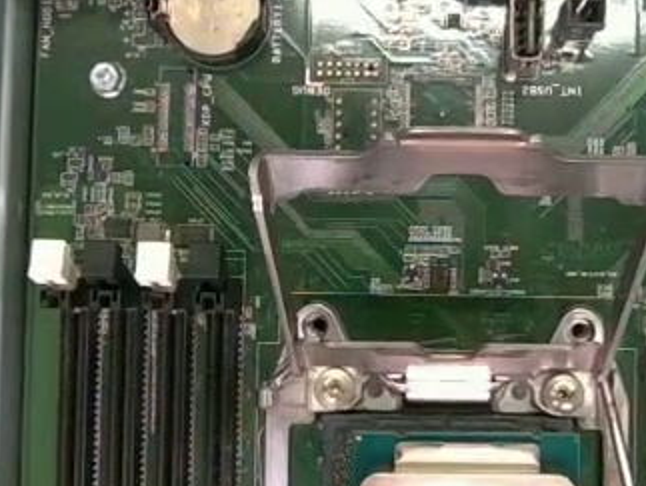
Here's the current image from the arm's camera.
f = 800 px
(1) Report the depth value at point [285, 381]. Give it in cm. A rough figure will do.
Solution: approx. 17 cm
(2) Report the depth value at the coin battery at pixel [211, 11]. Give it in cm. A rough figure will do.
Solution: approx. 17 cm
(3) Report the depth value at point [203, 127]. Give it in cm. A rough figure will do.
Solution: approx. 17 cm
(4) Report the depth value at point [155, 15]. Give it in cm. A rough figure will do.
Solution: approx. 17 cm
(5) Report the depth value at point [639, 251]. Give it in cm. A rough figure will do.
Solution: approx. 16 cm
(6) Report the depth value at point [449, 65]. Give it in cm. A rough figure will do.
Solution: approx. 17 cm
